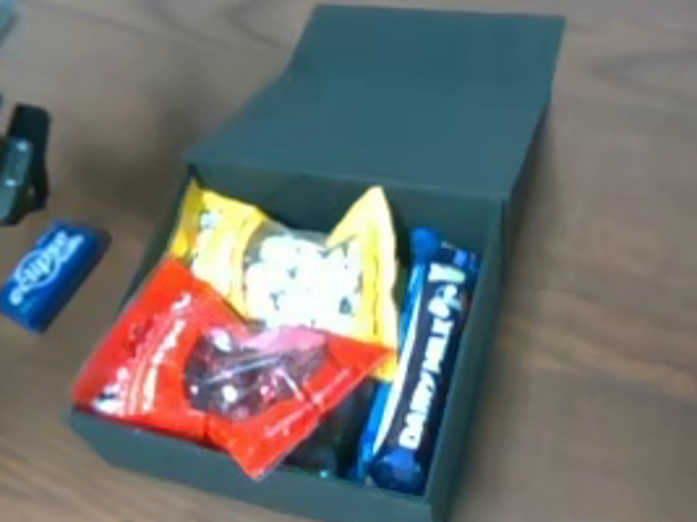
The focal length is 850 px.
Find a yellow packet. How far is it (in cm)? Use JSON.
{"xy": [311, 280], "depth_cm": 48.8}
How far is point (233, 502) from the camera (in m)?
0.490
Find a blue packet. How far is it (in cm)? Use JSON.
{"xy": [50, 272], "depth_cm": 58.1}
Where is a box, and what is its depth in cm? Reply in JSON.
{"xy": [403, 103], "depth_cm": 59.2}
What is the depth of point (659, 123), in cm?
56.8
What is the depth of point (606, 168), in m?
0.558
